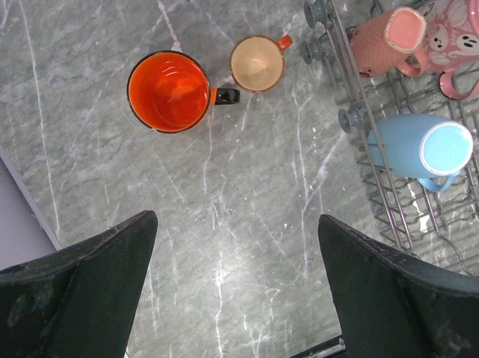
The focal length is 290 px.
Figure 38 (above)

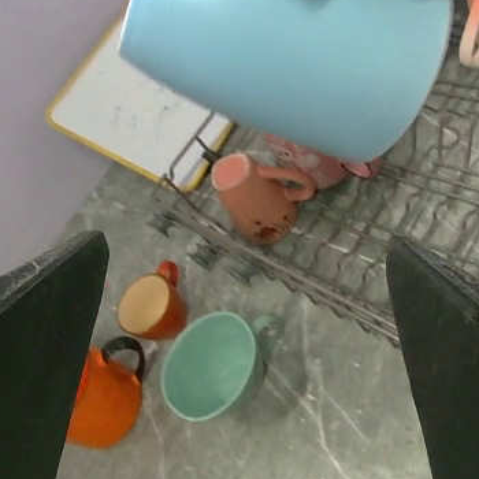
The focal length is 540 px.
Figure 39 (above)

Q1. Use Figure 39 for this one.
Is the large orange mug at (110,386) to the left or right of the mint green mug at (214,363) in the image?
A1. left

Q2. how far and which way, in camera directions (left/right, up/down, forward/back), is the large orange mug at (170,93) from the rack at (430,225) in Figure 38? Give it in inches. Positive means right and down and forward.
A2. -15.2, -7.4, -2.0

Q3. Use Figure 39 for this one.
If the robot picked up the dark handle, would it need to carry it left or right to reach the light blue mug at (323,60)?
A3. right

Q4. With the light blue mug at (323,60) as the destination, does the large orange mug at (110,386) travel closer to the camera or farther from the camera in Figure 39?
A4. closer

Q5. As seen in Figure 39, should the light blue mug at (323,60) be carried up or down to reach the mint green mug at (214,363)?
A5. down

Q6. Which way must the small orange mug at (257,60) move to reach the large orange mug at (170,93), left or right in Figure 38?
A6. left

